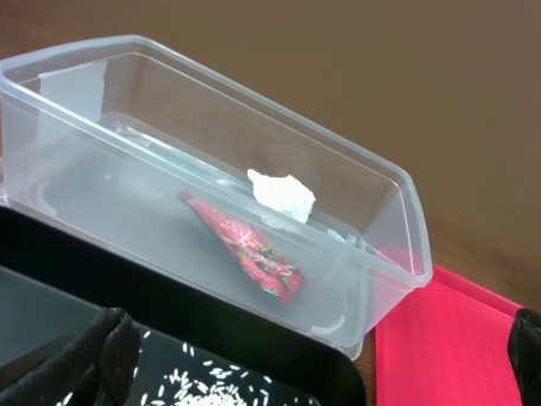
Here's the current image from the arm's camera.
The end effector reaches the red tray @ (444, 368) with its fingertips after moving 4.3 inches right, 8.9 inches down and 6.8 inches forward.
Relative to my fingers, the black tray @ (55, 278) is on my left.
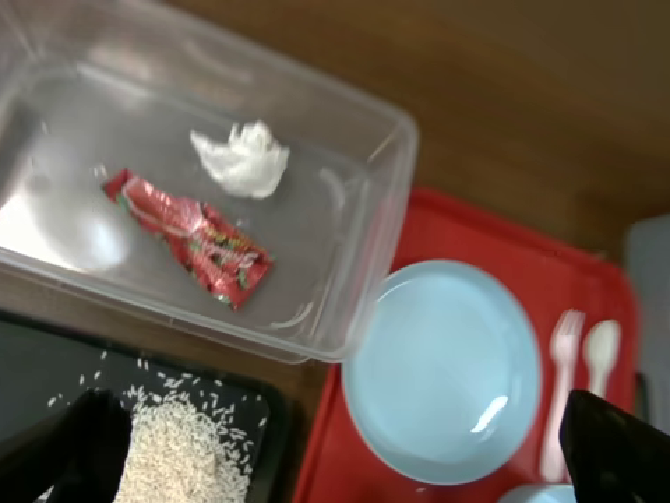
Relative to my fingers, the black tray @ (20, 361) is on my left.
